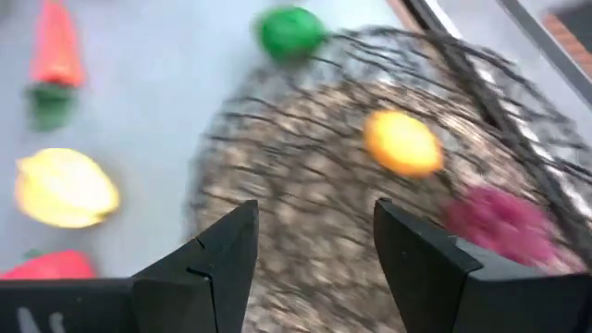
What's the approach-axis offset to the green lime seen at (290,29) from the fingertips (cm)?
about 27.5cm
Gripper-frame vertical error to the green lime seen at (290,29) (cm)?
up: 7.8cm
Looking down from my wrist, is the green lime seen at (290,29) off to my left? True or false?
true
